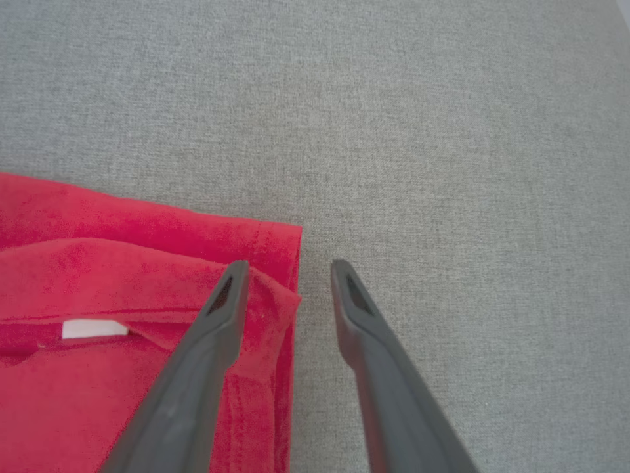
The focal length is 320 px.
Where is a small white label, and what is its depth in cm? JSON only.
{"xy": [93, 328], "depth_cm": 13.0}
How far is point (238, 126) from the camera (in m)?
0.159
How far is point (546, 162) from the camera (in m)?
0.184
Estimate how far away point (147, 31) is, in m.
0.167
